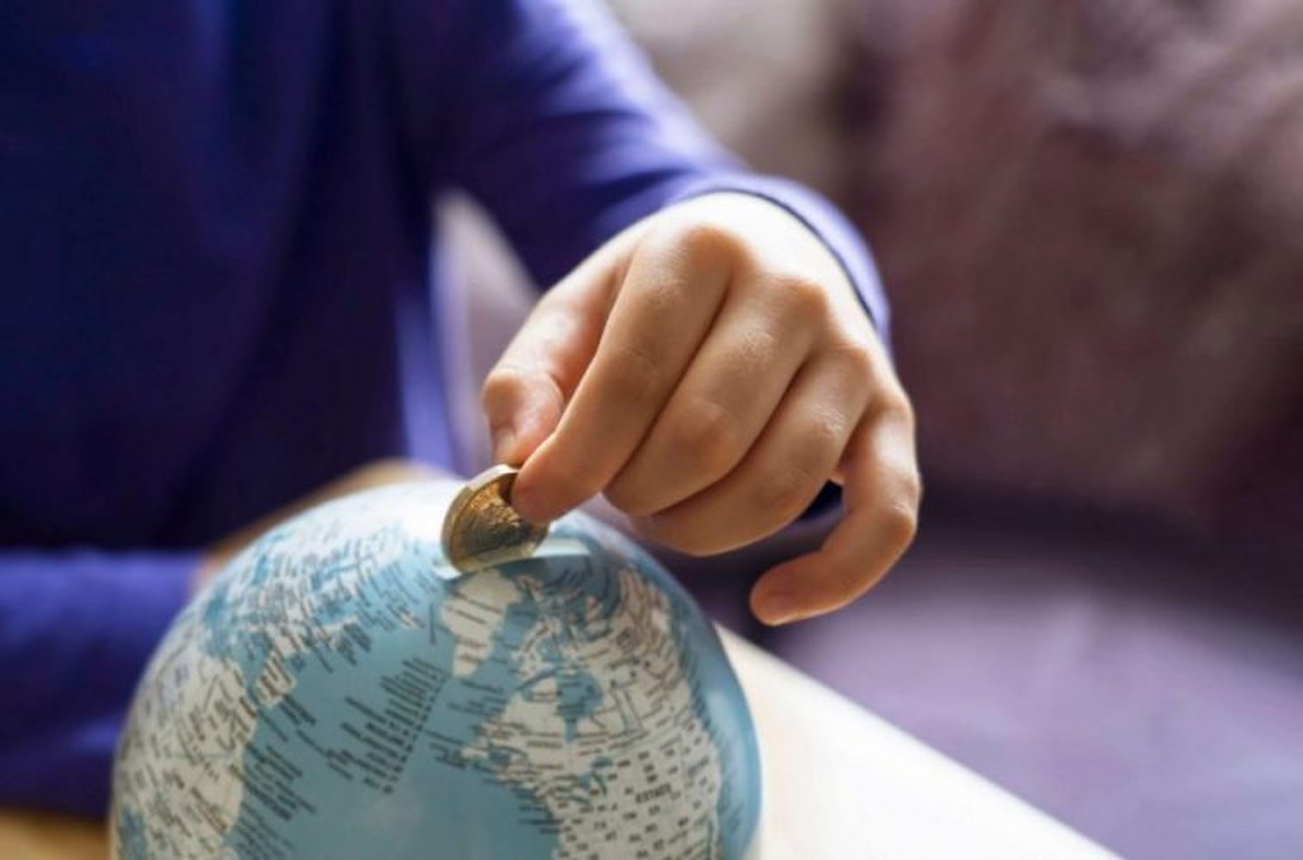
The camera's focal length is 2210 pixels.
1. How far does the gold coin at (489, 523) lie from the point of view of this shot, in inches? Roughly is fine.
Roughly 16 inches.
